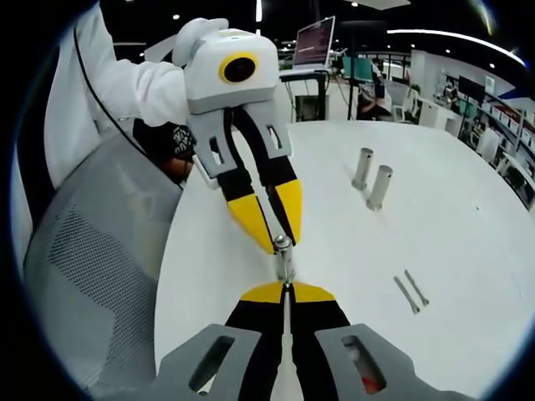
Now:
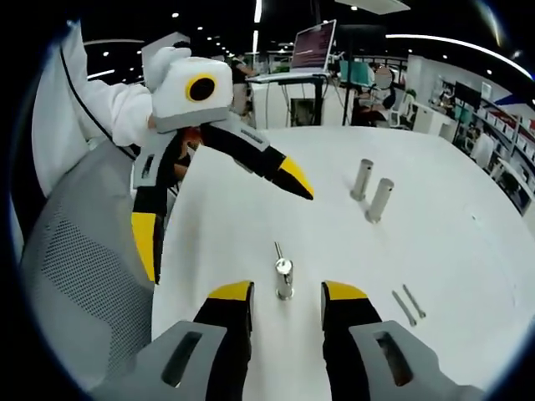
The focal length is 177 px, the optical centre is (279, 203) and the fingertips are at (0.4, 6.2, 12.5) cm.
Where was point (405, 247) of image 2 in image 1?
[406, 234]
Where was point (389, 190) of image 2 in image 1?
[388, 177]
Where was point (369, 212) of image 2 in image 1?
[370, 200]
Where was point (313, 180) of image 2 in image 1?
[315, 170]
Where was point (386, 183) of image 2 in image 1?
[385, 170]
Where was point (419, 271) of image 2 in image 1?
[420, 257]
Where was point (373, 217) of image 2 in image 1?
[374, 205]
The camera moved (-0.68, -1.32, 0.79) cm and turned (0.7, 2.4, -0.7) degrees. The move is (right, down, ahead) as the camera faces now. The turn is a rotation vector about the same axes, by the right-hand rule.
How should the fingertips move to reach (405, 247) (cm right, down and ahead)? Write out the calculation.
Same point in image 1: (406, 234)
Lens distortion: too large to triangulate
Estimated depth ≈ 19.1 cm
Right of the camera ≈ 17.2 cm
Down from the camera ≈ 6.0 cm
From the fingertips = (right, down, depth) - fingertips = (17.2, 6.0, 19.1) - (0.4, 6.2, 12.5) = (16.8, -0.2, 6.6) cm
If I closed now, would that point be between the fingertips? no
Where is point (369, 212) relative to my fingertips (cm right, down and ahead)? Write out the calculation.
Same point in image 1: (370, 200)
Lens distortion: small
Corrected for the turn = (370, 200) rotated by (-0.7, -2.4, 0.7) degrees = (361, 203)
Shift in y = 203 - 212 = -9 px, too small to triangulate
Estimated depth ≈ 23.1 cm
Right of the camera ≈ 12.9 cm
Down from the camera ≈ 1.3 cm
From the fingertips = (right, down, depth) - fingertips = (12.9, 1.3, 23.1) - (0.4, 6.2, 12.5) = (12.5, -4.9, 10.6) cm
If I closed now, would that point be between the fingertips? no
